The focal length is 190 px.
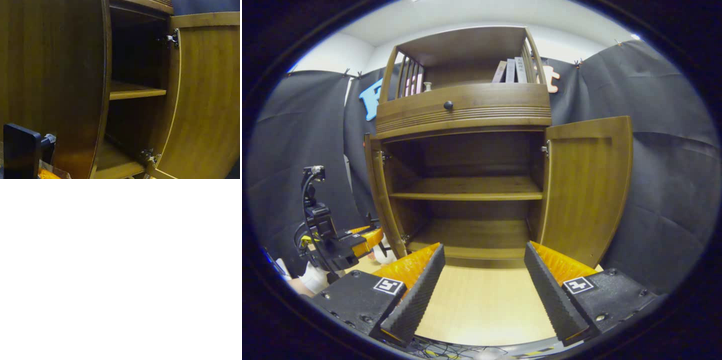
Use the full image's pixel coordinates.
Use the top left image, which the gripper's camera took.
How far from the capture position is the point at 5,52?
5.55 inches

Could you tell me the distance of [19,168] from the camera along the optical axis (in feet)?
0.325

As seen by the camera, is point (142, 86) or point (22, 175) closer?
point (22, 175)

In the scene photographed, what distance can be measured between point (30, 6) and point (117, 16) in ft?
1.150

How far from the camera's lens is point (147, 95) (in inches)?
17.84

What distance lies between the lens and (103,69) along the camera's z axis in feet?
0.393

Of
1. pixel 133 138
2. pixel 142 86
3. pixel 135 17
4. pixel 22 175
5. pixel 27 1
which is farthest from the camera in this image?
pixel 133 138

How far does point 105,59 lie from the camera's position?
0.118 m

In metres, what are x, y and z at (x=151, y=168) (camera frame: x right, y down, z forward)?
(0.125, 0.259, 0.532)

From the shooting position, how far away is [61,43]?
12.6cm

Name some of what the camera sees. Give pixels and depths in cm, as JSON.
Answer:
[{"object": "black handle", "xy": [22, 146], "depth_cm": 9.8}]

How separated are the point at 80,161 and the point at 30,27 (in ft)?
0.421

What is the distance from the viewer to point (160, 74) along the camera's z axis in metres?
0.521

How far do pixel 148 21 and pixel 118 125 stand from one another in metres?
0.411

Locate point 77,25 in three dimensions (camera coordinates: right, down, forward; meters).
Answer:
(-0.026, -0.050, 0.121)

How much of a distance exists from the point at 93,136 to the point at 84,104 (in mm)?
26

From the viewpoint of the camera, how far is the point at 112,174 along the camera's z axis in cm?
50.0

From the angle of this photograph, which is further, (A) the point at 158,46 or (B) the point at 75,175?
(A) the point at 158,46
